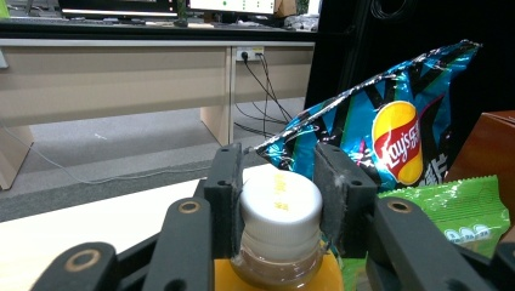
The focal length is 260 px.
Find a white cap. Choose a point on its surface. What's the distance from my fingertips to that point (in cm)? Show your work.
Where the fingertips would meet: pixel (279, 162), depth ~ 11.4 cm
White cap: pixel (281, 197), depth ~ 8.8 cm
Ahead = object depth - fingertip depth = 8.8 - 11.4 = -2.6 cm
Right of the fingertips ~ -0.2 cm
Down from the fingertips ~ 1.0 cm
Straight-line distance = sqrt(ahead**2 + right**2 + down**2) = sqrt((-2.6)**2 + (-0.2)**2 + 1.0**2) = 2.8 cm
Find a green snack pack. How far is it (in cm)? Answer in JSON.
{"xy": [462, 205], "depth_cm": 15.9}
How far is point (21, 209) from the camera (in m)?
1.20
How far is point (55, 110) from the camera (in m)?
1.26
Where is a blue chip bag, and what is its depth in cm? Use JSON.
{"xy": [385, 120], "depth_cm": 17.7}
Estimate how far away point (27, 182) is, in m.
1.37
